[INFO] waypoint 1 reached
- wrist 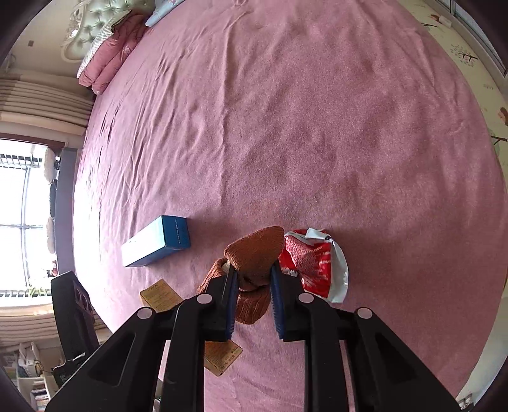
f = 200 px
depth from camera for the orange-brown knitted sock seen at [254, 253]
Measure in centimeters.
13 centimetres.
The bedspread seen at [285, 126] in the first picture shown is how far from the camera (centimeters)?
21 centimetres.
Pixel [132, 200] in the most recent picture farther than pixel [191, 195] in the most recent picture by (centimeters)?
11 centimetres.
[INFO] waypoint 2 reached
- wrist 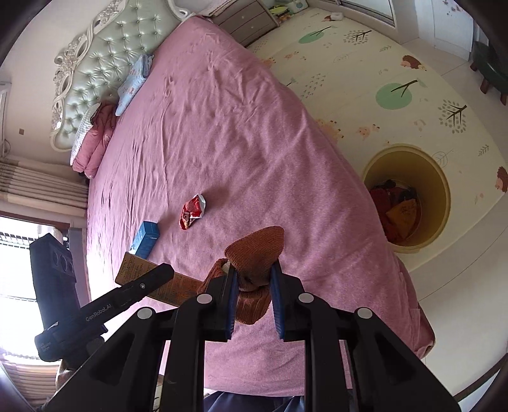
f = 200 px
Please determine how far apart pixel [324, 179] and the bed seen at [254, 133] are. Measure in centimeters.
17 centimetres.
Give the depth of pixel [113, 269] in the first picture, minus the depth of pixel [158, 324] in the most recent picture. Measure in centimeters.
40 centimetres.
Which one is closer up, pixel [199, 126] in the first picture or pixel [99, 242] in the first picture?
Pixel [199, 126] in the first picture.
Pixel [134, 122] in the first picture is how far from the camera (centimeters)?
44 centimetres.
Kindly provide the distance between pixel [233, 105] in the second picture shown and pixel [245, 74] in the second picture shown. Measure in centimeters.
11 centimetres.
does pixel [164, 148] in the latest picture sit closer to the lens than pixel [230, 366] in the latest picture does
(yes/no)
No.
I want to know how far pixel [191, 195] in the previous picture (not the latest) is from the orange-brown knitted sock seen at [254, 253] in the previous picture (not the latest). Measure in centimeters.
19 centimetres.
